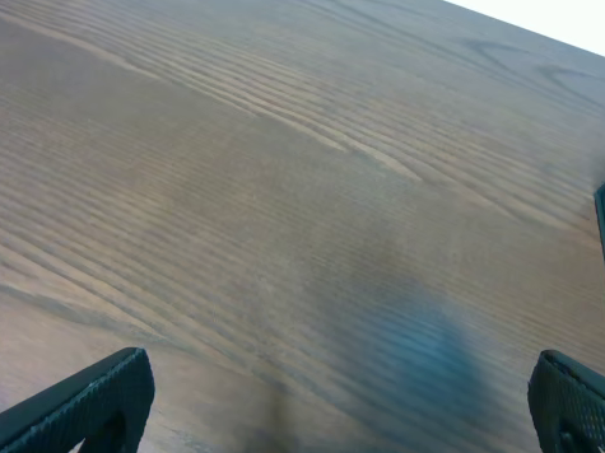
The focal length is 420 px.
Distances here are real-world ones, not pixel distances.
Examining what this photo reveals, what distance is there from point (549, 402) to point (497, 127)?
1.081ft

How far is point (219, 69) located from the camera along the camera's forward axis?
362 millimetres

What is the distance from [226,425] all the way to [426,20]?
475 millimetres

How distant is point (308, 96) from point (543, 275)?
0.23 metres

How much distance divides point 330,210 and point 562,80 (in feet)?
1.13

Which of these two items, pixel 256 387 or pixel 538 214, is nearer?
pixel 256 387

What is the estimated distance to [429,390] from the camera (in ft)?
0.69

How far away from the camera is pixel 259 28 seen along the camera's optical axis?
41.4 cm

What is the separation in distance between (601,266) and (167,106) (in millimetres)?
339

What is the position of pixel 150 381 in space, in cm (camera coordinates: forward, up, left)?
(10.2, -3.7, 3.6)

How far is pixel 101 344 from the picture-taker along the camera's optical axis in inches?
8.21

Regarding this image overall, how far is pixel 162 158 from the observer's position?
28.9cm

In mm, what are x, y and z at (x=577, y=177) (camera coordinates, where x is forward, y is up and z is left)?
(330, 42, -233)

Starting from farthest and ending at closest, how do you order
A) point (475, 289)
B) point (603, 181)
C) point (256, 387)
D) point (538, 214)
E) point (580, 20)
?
point (580, 20)
point (603, 181)
point (538, 214)
point (475, 289)
point (256, 387)

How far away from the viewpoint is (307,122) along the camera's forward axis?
0.33 meters

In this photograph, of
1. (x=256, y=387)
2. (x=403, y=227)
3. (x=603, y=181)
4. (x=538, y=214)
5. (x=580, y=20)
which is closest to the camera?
(x=256, y=387)

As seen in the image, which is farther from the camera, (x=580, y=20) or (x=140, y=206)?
(x=580, y=20)

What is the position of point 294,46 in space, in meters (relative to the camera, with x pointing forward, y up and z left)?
(0.400, 0.174, 0.007)

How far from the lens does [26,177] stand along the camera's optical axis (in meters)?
0.27

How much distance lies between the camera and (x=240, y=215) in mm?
266

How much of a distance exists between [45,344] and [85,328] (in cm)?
1.8

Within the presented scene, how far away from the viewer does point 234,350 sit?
0.21 metres

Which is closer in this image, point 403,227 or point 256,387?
point 256,387
